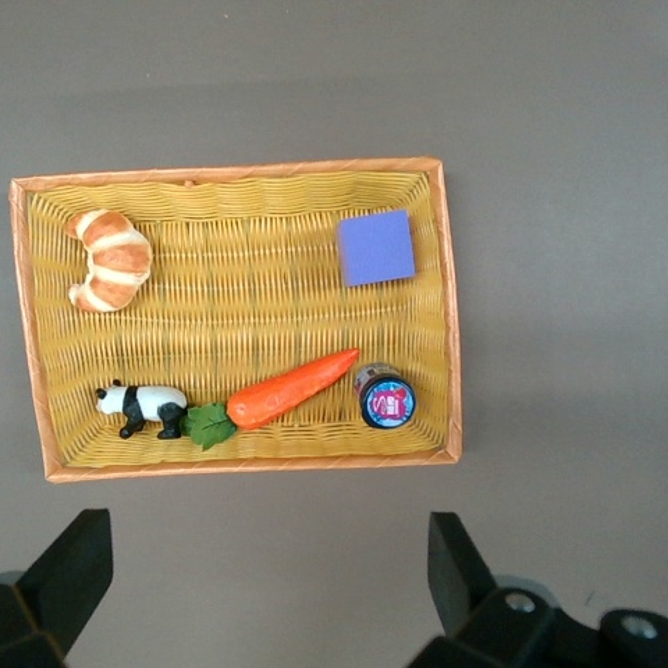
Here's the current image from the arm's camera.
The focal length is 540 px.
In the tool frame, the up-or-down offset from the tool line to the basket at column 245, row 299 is 7 centimeters up.
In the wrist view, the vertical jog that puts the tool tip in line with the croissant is 12 centimeters up.
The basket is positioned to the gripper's left.
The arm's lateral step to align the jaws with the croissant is 16 centimeters to the left.
